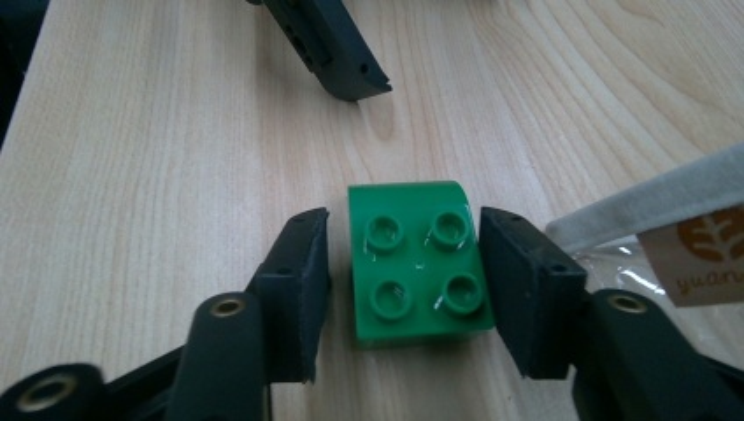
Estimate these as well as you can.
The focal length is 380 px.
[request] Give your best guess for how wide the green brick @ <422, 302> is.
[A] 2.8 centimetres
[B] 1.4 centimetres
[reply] A
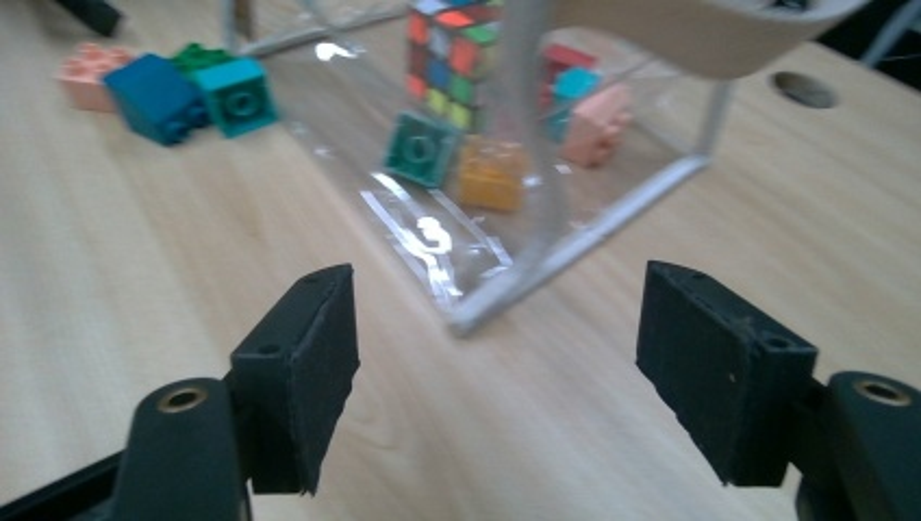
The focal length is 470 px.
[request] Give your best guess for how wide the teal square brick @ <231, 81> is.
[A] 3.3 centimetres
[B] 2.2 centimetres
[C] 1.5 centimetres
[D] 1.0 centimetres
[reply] A
